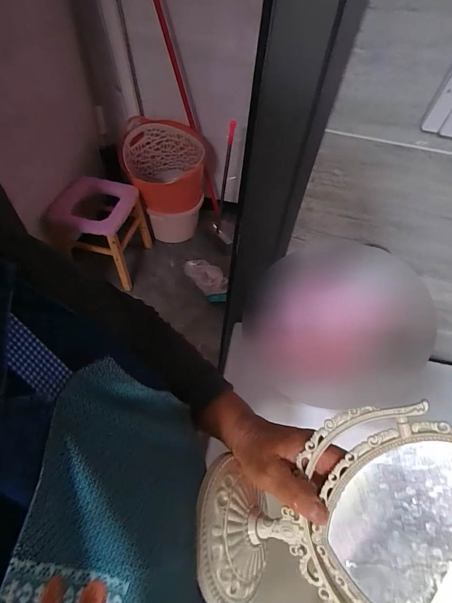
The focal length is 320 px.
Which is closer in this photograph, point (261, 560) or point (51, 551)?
point (51, 551)

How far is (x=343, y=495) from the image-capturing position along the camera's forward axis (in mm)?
252

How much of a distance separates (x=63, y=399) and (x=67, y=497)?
5.2 centimetres

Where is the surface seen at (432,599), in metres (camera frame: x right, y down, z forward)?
(0.144, 0.208, 0.223)

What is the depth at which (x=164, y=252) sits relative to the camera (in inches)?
84.95

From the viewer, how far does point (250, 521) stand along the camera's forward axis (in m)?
0.294

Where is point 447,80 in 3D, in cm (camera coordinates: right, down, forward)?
(20.8, -20.8, 29.8)

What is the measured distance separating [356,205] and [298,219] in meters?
0.080

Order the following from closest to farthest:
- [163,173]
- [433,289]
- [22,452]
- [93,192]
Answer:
[22,452] < [433,289] < [93,192] < [163,173]

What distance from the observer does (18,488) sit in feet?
0.503

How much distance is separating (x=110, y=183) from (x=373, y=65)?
1749 mm

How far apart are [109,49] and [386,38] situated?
1.524 m

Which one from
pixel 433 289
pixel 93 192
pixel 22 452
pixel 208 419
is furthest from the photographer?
pixel 93 192

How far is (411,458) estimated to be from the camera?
229mm

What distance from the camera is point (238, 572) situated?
0.273 m

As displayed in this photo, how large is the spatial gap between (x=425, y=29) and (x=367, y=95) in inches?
2.49

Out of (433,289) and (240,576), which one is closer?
(240,576)

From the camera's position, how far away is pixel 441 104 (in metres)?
0.312

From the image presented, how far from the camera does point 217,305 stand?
68.82 inches

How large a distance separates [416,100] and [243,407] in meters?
0.363

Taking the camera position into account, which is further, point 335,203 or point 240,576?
point 335,203

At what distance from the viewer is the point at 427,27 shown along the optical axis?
0.276 m

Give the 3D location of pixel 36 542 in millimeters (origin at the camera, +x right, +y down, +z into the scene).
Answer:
(-92, 117, 155)
